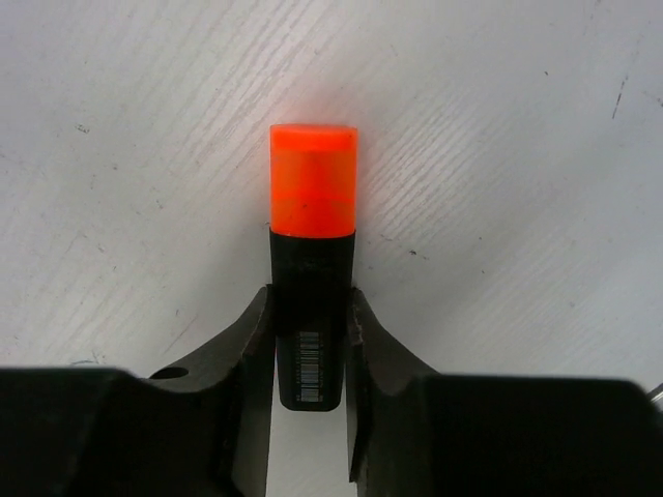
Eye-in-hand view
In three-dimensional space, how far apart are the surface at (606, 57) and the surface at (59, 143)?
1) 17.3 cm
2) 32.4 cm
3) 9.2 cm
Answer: 1)
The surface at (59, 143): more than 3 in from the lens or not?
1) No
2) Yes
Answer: 2)
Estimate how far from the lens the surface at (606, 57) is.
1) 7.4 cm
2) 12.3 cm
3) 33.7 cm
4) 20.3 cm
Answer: 2)
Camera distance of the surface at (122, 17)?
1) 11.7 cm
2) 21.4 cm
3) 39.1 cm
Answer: 1)
